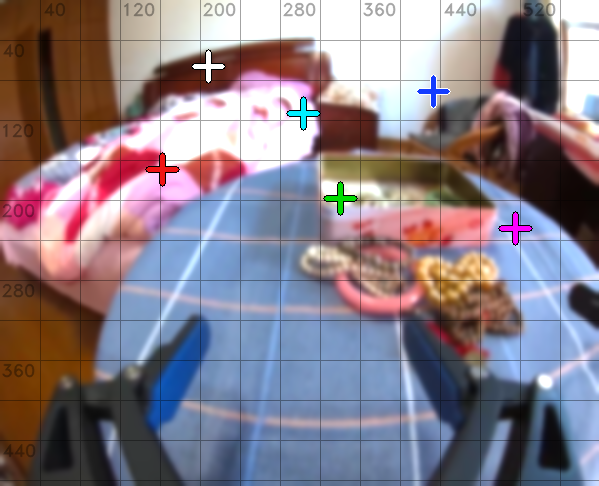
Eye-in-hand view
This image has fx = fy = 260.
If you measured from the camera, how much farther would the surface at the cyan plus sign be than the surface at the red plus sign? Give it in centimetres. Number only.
107.6

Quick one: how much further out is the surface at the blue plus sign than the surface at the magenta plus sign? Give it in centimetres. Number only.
162.6

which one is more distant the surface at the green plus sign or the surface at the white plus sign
surface at the white plus sign

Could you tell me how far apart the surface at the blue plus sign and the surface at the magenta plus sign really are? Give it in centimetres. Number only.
233.3

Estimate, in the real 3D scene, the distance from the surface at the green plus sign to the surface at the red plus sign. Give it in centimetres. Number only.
47.5

